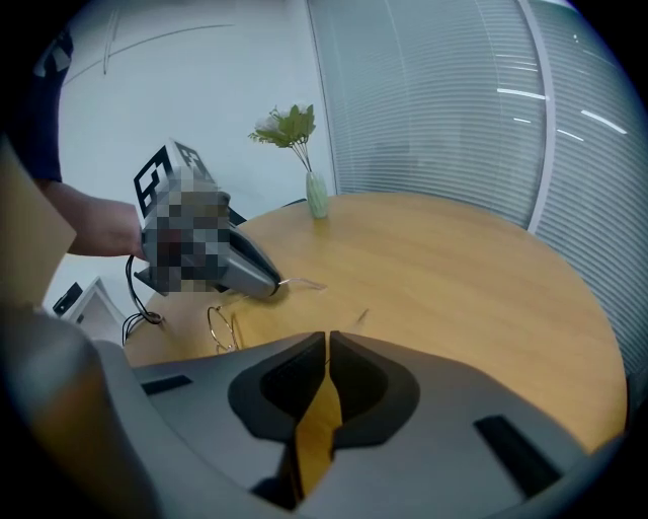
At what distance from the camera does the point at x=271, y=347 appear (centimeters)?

7.8cm

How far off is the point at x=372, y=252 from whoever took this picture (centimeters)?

26.2cm

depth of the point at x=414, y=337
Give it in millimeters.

132mm

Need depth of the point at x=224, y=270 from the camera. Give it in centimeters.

13.0cm

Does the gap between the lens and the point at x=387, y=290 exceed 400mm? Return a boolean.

false

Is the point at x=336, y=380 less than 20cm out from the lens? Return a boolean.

true

